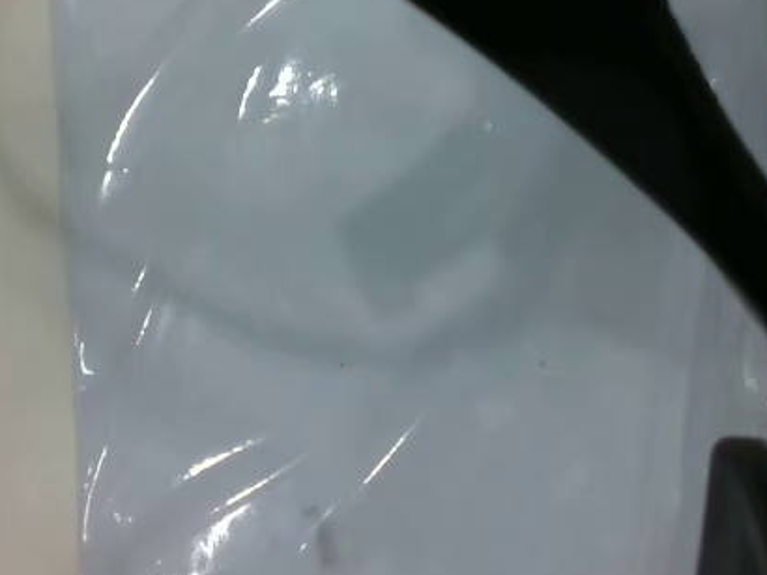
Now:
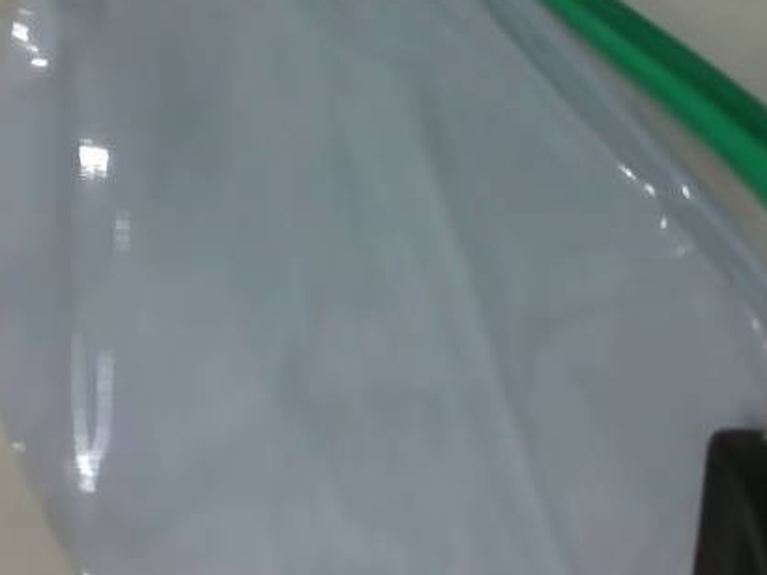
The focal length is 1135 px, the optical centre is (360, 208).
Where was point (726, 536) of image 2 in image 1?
on the gripper
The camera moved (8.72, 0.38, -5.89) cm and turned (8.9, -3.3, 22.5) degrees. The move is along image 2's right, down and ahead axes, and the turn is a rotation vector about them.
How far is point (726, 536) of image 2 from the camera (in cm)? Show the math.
Same point in image 1: it moves with the camera, so can't triangulate
Depth ≈ 10.6 cm
